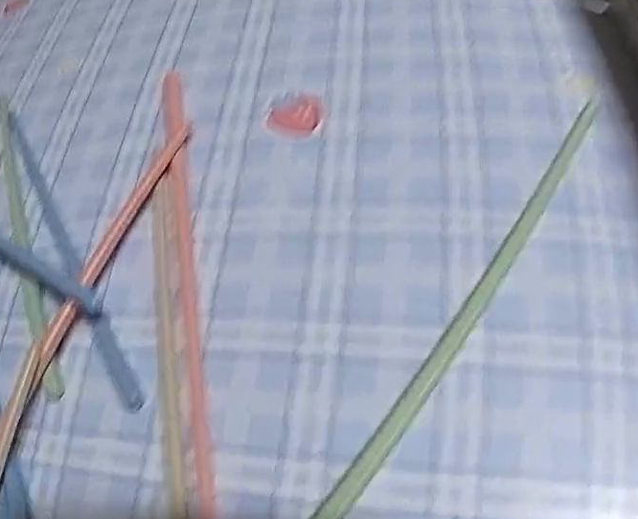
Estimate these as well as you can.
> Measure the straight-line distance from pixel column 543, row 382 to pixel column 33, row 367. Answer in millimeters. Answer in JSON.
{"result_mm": 191}
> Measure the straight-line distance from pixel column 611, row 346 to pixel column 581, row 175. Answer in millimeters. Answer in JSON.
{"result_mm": 73}
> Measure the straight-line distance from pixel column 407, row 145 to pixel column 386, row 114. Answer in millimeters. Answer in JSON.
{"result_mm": 20}
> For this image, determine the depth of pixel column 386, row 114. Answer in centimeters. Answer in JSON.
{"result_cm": 25.5}
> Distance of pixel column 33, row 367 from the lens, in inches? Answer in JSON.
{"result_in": 8.3}
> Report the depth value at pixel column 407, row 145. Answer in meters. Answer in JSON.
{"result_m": 0.245}
